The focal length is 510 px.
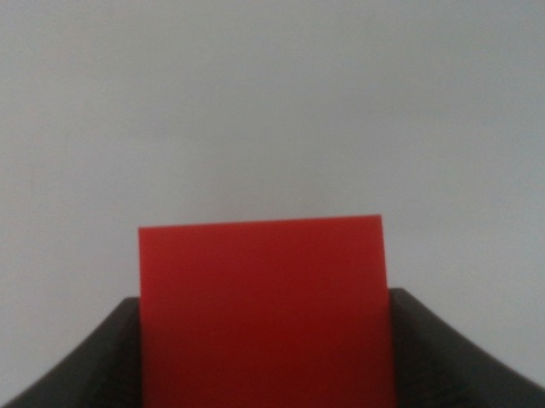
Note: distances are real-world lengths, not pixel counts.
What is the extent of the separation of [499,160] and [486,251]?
4.2 centimetres

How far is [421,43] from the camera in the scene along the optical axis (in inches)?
9.37

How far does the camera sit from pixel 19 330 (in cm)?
19.4

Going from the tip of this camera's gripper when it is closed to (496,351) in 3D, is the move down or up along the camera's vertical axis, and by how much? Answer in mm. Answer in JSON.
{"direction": "down", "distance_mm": 34}

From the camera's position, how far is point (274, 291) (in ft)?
0.363

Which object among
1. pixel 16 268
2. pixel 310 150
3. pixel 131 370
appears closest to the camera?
pixel 131 370

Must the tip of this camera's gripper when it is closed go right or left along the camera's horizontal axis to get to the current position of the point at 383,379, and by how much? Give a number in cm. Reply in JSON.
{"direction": "right", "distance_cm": 2.3}

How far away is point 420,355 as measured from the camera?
3.67 inches

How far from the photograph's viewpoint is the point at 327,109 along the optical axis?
22.6cm

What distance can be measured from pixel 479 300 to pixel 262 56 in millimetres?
141

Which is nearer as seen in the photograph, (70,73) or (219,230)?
(219,230)

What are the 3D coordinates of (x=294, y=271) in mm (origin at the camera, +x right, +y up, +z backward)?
(5, -15, -112)

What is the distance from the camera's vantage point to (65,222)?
202 mm

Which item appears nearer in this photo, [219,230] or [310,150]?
[219,230]

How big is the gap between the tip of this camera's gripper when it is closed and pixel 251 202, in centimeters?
10.0

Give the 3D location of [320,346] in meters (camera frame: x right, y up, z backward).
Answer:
(0.010, -0.030, -0.110)

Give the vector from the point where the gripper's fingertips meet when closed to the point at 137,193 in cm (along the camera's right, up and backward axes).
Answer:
(-5.5, 3.4, -8.9)

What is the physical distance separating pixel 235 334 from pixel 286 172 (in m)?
0.118

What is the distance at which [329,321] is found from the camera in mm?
111

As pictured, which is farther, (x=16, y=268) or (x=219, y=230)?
(x=16, y=268)

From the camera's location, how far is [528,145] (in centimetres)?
23.8

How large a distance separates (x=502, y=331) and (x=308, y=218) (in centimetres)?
9.6

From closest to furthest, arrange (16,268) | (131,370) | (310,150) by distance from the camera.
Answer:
1. (131,370)
2. (16,268)
3. (310,150)

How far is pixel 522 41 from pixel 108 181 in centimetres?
20.0

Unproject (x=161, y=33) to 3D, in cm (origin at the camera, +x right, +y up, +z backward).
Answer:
(-4.7, 7.3, -22.0)

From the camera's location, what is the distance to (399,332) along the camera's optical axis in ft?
0.341

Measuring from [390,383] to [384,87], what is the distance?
6.08 inches
